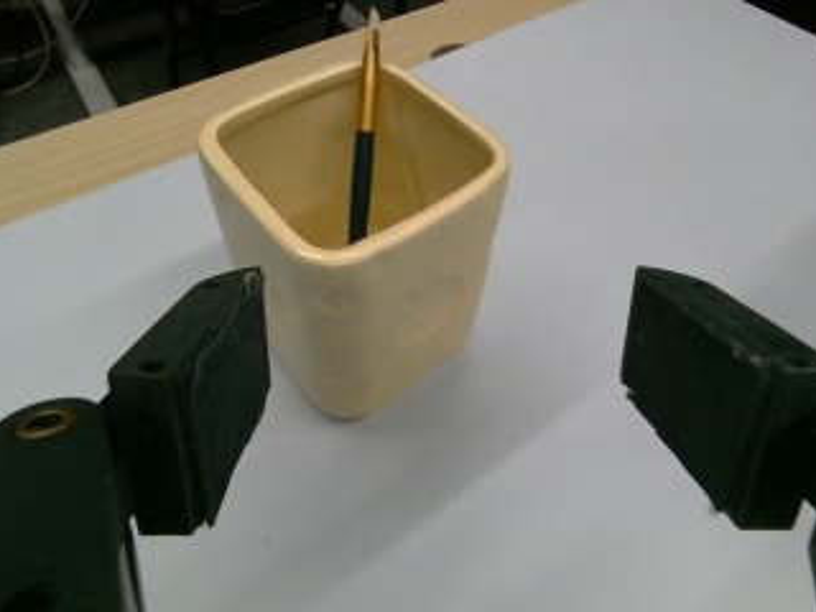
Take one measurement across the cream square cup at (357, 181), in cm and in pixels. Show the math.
Physical span ≈ 12.4 cm
Edges: (310, 76), (440, 361)
Span in the image = √((440 - 310)² + (361 - 76)²) = 313 px
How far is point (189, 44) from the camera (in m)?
1.434
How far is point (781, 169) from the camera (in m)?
0.352
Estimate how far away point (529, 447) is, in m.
0.239
